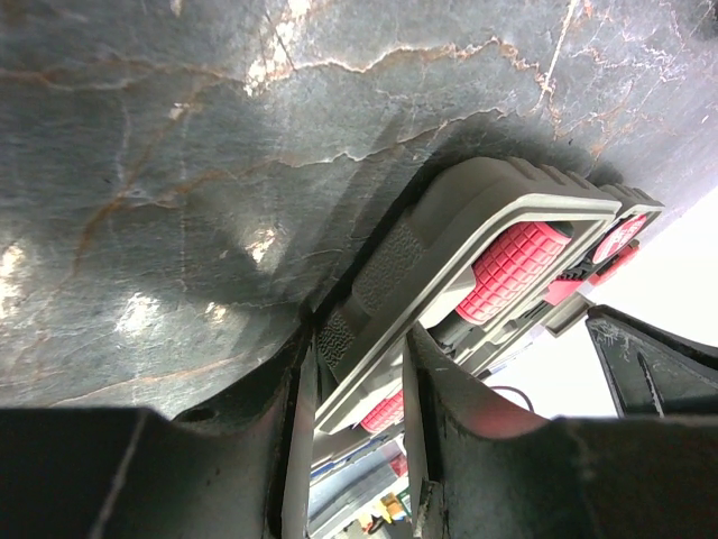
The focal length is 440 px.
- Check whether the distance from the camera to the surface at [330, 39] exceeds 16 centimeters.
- No
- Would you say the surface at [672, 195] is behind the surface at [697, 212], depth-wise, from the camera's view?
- No
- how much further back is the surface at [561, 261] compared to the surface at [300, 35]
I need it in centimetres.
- 13.7 centimeters
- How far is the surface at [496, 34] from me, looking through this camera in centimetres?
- 9.2 centimeters
